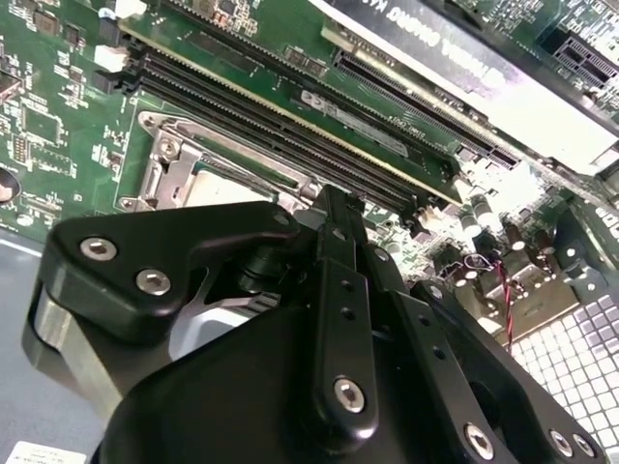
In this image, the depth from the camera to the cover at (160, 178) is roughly 18.5 cm.
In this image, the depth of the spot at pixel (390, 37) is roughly 7.5 cm.
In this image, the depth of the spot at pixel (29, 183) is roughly 20.2 cm.
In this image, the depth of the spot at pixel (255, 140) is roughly 16.8 cm.
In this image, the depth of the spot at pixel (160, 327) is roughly 6.9 cm.
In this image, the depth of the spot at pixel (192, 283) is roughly 9.4 cm.
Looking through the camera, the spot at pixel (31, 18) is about 14.5 cm away.
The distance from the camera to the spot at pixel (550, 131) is 8.6 cm.
